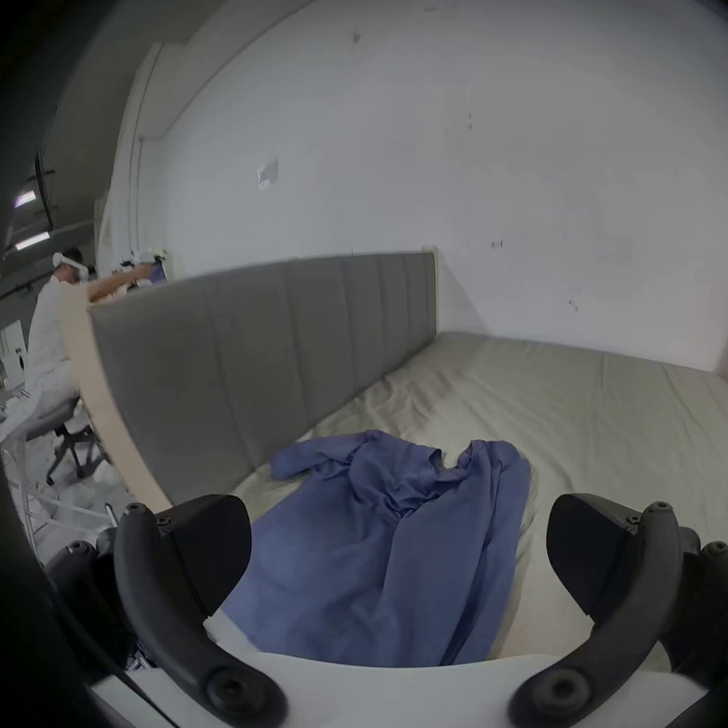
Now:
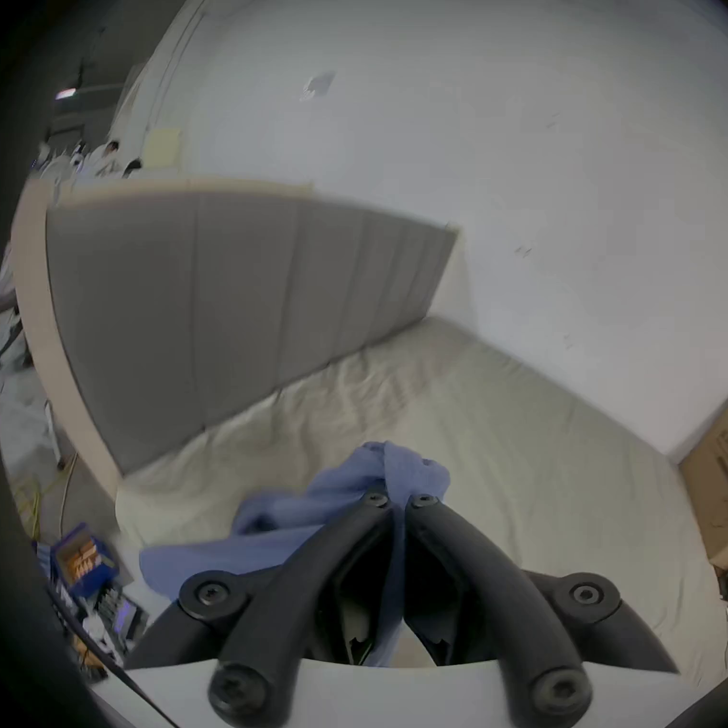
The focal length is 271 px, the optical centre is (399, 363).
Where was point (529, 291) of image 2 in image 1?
[517, 274]
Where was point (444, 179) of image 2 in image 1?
[405, 208]
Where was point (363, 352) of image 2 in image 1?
[384, 378]
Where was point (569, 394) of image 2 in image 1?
[594, 353]
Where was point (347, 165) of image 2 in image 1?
[320, 228]
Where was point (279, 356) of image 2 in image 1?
[306, 394]
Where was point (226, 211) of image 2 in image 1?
[226, 280]
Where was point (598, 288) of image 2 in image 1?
[577, 244]
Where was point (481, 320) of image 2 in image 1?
[486, 319]
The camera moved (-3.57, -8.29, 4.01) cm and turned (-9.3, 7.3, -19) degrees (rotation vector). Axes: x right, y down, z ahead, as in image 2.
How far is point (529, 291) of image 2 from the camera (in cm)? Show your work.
Same point in image 1: (517, 274)
Lens distortion: too large to triangulate
Depth by eye ≈ 97.0 cm
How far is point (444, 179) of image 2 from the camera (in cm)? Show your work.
Same point in image 1: (405, 208)
Lens distortion: too large to triangulate
Depth by eye ≈ 95.6 cm
